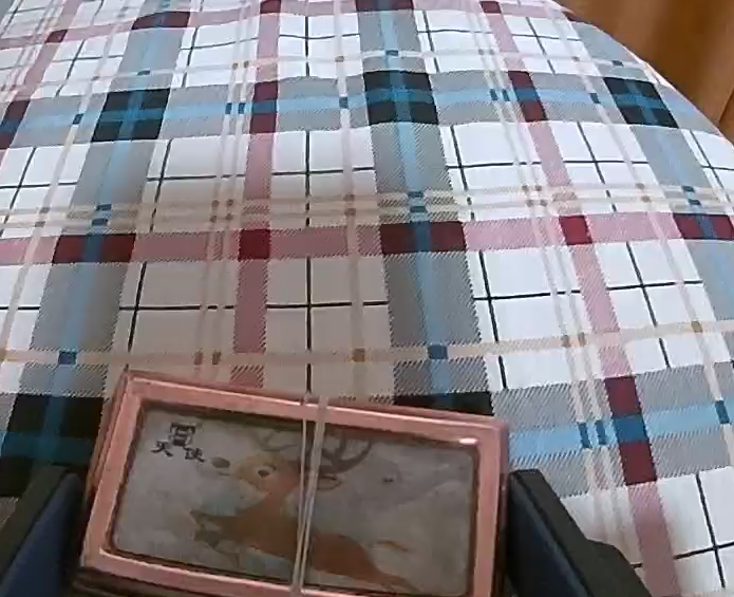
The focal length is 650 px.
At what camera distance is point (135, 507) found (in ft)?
0.331

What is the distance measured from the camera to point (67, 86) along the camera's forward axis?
0.191 metres

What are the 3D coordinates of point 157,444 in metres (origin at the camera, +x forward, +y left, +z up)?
(0.108, 0.036, -0.026)

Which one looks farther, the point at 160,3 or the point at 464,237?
the point at 160,3

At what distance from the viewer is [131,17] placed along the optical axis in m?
0.215

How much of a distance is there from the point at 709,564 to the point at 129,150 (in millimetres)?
179

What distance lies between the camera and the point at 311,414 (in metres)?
0.114

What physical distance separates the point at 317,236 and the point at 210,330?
36 millimetres

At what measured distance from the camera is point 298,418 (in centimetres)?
11.3

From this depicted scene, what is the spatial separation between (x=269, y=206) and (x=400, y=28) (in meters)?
0.093

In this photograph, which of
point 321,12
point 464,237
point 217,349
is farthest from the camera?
point 321,12

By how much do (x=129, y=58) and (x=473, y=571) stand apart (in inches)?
7.47

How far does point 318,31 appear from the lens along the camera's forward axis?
8.27 inches

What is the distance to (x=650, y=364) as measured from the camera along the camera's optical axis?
0.139 metres

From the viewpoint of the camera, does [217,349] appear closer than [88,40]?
Yes

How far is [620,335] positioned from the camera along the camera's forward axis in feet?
0.470

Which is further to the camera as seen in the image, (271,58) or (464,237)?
(271,58)

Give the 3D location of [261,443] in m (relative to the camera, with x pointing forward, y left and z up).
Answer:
(0.110, 0.018, -0.025)

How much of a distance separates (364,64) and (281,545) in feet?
0.501

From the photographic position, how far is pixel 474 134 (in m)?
0.181

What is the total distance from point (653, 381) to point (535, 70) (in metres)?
0.114

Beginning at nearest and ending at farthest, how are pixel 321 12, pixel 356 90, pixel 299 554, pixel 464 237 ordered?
pixel 299 554 → pixel 464 237 → pixel 356 90 → pixel 321 12

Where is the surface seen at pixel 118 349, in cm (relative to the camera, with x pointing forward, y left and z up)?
(13.6, 5.5, -1.1)
